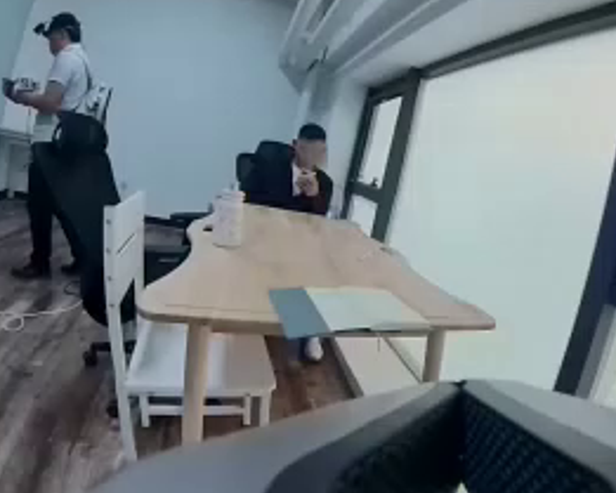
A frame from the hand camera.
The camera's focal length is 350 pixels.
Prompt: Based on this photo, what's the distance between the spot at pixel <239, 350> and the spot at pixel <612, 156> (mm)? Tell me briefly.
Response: distance from the spot at pixel <239, 350> to the spot at pixel <612, 156> is roughly 1279 mm

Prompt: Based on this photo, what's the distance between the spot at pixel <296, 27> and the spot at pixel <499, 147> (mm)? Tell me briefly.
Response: distance from the spot at pixel <296, 27> to the spot at pixel <499, 147> is roughly 1946 mm

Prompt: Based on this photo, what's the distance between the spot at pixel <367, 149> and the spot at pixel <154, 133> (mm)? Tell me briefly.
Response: distance from the spot at pixel <367, 149> to the spot at pixel <154, 133> is roughly 2255 mm

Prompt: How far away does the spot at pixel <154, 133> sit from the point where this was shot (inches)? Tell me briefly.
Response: The spot at pixel <154, 133> has a depth from the camera of 145.8 in.

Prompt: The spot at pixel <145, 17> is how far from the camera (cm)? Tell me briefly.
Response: The distance from the camera to the spot at pixel <145, 17> is 336.1 cm.

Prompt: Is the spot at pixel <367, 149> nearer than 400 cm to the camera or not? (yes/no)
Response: yes

